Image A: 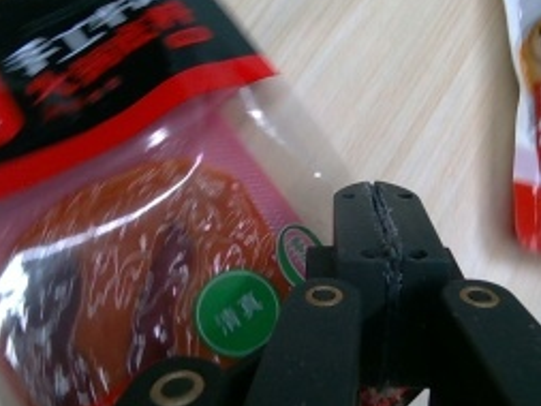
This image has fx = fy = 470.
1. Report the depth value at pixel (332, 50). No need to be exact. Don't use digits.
one hundred forty-one millimetres
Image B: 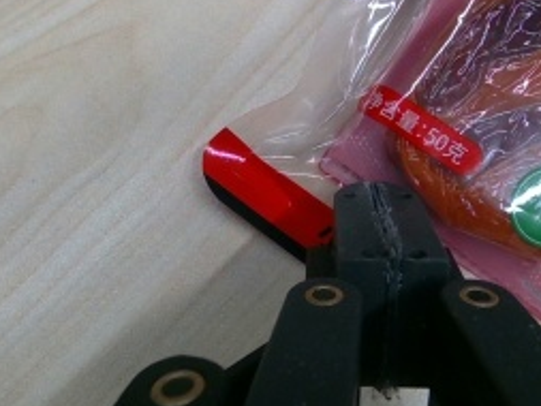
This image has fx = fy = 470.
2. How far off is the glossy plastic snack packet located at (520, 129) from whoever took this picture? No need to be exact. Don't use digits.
eighty-seven millimetres
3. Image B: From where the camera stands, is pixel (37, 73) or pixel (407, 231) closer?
pixel (407, 231)
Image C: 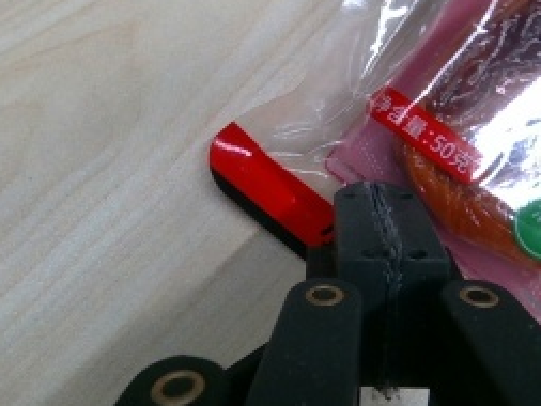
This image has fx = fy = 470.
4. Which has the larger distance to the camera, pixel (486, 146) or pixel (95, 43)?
pixel (95, 43)
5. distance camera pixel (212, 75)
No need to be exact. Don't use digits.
one hundred twenty-three millimetres
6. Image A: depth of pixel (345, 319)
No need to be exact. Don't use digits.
sixty-four millimetres
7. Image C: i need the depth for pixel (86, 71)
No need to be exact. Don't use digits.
one hundred twenty-four millimetres
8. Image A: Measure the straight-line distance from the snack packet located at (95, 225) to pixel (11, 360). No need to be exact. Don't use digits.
twenty-nine millimetres
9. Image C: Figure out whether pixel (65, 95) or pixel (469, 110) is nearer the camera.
pixel (469, 110)
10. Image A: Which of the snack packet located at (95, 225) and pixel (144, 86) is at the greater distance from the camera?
pixel (144, 86)
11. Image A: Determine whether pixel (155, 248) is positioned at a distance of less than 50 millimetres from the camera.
no
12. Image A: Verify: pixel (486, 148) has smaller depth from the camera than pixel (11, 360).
no
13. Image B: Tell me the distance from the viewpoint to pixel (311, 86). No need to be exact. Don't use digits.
one hundred twenty-three millimetres
